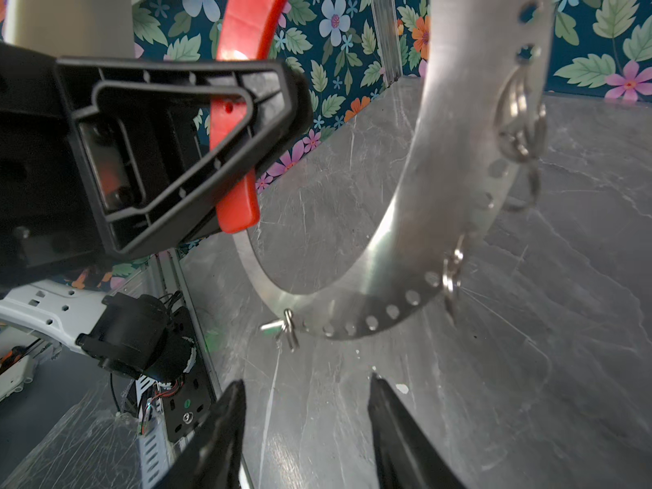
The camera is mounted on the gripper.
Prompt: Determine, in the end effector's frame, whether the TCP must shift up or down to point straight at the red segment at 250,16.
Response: up

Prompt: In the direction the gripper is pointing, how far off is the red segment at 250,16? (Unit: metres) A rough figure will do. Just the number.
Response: 0.04

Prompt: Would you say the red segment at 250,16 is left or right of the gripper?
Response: left

